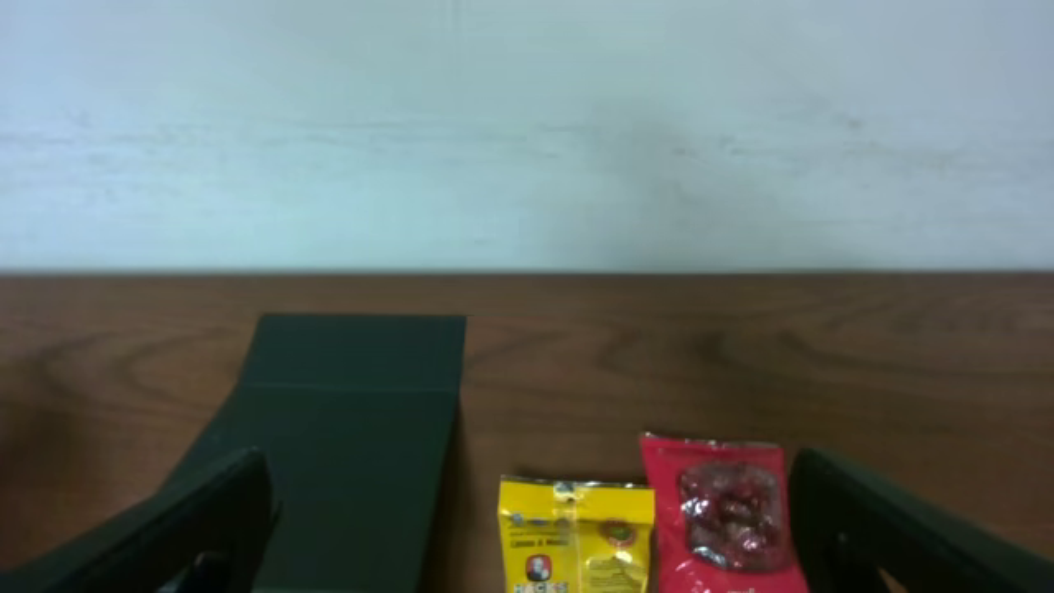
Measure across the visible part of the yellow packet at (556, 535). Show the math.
Physical span: about 10.6 cm
Edge pixels: (501, 535), (649, 535)
Span in the image = 649 - 501 = 148 px
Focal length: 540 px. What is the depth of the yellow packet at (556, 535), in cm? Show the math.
Depth = focal length * physical span / span in the image = 540 * 10.6 / 148 = 38.7 cm
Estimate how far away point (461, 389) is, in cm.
46.7
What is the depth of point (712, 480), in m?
0.390
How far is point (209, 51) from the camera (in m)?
0.393
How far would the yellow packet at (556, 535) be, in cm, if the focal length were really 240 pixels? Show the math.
Depth = focal length * physical span / span in the image = 240 * 10.6 / 148 = 17.2 cm
